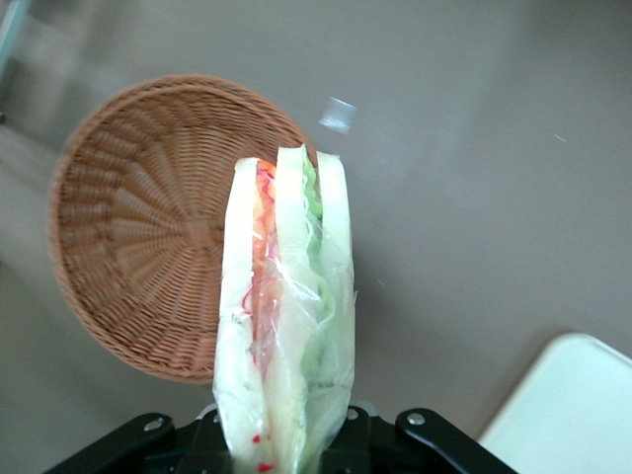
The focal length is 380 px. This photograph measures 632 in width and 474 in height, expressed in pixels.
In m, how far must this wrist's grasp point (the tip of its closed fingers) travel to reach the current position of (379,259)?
0.249

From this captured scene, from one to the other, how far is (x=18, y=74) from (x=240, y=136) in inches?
10.75

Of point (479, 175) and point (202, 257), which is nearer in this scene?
point (479, 175)

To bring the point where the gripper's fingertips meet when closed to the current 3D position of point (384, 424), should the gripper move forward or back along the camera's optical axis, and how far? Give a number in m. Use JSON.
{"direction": "back", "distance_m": 0.047}

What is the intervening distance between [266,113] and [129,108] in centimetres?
13.8

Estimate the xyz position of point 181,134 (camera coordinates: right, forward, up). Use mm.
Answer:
(-144, 399, 113)

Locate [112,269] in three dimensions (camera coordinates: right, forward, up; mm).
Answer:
(-228, 420, -29)

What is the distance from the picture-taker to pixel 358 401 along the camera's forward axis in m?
0.413

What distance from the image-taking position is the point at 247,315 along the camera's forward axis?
0.095 metres

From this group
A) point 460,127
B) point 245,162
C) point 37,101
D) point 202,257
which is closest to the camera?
point 245,162

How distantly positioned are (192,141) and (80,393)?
13.00 inches

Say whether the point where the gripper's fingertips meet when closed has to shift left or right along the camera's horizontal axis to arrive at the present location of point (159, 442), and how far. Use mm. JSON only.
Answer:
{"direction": "left", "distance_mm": 32}

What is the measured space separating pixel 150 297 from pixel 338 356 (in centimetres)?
37.7

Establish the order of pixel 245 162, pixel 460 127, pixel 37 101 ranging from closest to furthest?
pixel 245 162, pixel 460 127, pixel 37 101

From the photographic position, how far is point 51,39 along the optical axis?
0.422 m

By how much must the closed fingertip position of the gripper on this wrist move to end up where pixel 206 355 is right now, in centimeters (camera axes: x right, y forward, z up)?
(-10.2, 22.7, -6.3)

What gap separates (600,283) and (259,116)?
366 mm

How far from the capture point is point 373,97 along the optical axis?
385 mm

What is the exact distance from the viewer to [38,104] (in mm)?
431

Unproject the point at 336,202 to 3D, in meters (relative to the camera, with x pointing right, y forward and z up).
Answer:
(0.005, 0.111, 0.012)

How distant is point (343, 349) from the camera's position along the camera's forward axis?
0.096m

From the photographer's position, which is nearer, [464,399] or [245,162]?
[245,162]

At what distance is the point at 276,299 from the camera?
94 millimetres

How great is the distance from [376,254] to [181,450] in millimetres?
316

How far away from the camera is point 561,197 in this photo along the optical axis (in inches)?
14.61

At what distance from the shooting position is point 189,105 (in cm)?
37.1

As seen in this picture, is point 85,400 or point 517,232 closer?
point 517,232
